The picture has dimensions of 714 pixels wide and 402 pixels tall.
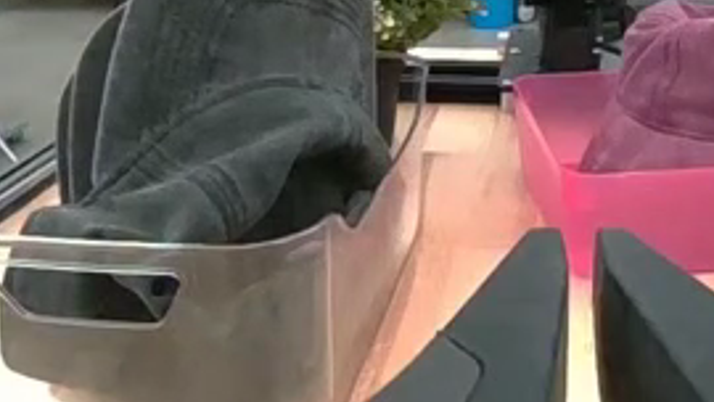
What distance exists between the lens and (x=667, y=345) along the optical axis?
7.2 centimetres

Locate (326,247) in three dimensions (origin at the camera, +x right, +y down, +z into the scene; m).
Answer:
(-0.010, 0.017, 0.325)

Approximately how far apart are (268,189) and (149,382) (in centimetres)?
8.4

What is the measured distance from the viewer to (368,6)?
46.1cm

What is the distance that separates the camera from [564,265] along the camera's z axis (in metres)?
0.091

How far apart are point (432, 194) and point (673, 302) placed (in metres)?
0.522

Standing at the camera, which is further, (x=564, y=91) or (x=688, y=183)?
(x=564, y=91)

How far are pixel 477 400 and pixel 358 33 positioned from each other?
1.308 feet

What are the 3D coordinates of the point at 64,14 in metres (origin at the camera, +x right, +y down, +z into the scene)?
(-1.541, -1.010, 4.826)

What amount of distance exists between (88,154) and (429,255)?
0.202 m

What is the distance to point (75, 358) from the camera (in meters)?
0.332

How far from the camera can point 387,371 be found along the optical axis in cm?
42.0

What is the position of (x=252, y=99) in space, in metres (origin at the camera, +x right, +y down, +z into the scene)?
(-0.045, -0.046, 0.393)

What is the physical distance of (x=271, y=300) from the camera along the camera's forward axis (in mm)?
317

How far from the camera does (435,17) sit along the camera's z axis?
1.963ft

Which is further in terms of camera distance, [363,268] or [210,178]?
[363,268]

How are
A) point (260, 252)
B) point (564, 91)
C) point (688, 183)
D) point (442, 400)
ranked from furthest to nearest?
point (564, 91) → point (688, 183) → point (260, 252) → point (442, 400)

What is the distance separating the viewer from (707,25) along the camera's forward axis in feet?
1.515

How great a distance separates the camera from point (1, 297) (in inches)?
12.73

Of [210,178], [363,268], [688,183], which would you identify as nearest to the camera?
[210,178]

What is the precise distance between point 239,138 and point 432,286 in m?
0.160

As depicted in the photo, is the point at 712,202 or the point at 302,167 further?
the point at 712,202

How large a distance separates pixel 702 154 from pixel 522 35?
0.395 meters
